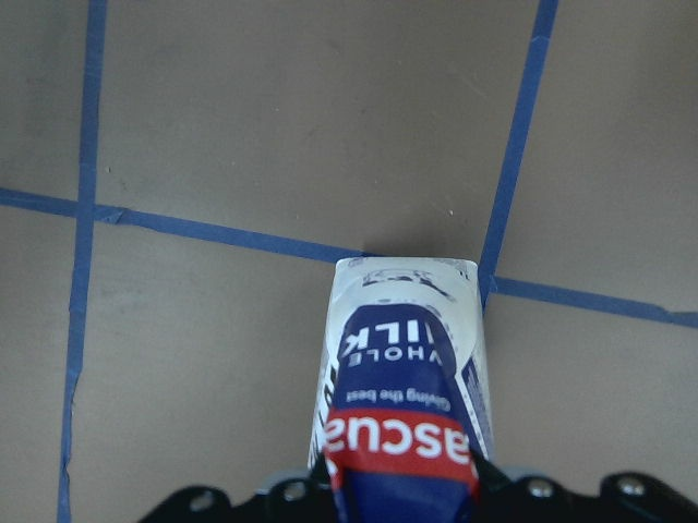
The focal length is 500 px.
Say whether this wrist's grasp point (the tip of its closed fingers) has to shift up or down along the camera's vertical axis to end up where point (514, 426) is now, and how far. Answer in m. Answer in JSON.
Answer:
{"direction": "down", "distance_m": 0.046}

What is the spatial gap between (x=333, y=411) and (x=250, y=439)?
0.677 feet

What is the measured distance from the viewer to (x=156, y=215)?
0.294m

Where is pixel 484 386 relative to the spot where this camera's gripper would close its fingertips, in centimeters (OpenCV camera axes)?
(4.1, -0.9, 4.1)

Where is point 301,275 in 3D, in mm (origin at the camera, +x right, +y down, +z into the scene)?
(-32, 10, 299)

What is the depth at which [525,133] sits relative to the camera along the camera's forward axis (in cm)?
27.9

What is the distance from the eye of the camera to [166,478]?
33.0 centimetres

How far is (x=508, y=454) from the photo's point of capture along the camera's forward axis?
32.0 centimetres

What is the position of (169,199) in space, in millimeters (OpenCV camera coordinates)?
(-108, -34, 292)

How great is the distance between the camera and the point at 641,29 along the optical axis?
0.266 m

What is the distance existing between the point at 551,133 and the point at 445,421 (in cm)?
20.3

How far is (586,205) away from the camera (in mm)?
286

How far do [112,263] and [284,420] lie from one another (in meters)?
0.142

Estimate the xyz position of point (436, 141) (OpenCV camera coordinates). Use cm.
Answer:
(4.5, -6.5, 28.1)

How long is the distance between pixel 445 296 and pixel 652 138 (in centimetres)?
16.9

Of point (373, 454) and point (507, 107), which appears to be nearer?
point (373, 454)

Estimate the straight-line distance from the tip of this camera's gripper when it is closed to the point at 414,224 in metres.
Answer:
0.155

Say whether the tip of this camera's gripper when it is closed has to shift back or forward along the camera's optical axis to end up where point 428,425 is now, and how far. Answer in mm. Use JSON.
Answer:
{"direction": "back", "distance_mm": 32}

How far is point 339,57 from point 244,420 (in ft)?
0.741

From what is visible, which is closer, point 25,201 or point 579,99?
point 579,99

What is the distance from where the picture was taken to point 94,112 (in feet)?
0.930

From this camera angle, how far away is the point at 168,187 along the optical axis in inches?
11.45

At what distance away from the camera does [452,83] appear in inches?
10.82

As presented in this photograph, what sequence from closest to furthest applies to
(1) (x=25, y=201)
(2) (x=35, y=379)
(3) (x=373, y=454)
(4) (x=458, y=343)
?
(3) (x=373, y=454) < (4) (x=458, y=343) < (1) (x=25, y=201) < (2) (x=35, y=379)

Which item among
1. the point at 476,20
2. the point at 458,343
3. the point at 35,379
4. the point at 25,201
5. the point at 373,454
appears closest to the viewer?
the point at 373,454

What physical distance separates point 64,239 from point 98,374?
0.285 ft

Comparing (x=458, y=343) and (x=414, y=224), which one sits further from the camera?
(x=414, y=224)
